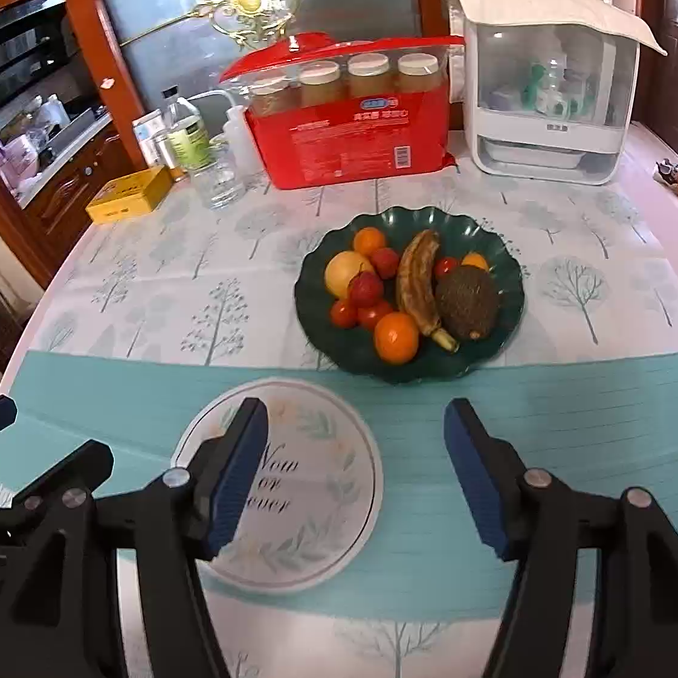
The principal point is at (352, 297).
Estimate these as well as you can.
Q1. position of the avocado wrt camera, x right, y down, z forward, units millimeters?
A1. [100, -12, 321]

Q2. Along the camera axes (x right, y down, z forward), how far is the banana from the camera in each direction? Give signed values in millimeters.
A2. [55, -18, 349]

